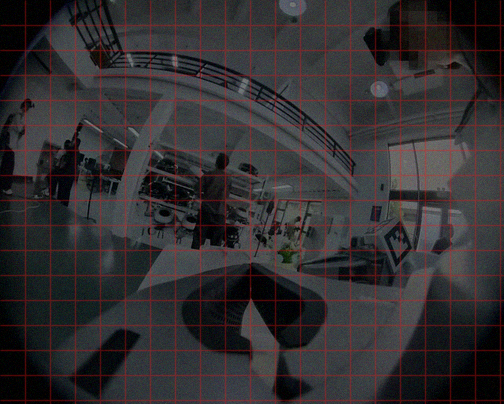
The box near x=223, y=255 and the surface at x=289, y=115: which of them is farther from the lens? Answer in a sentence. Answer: The surface at x=289, y=115 is the more distant one.
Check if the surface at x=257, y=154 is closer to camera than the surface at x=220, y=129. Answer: No
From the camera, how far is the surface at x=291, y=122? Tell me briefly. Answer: 2.4 m.
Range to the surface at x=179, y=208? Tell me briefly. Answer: 1.6 m, roughly.
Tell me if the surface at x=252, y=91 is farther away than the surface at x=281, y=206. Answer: No
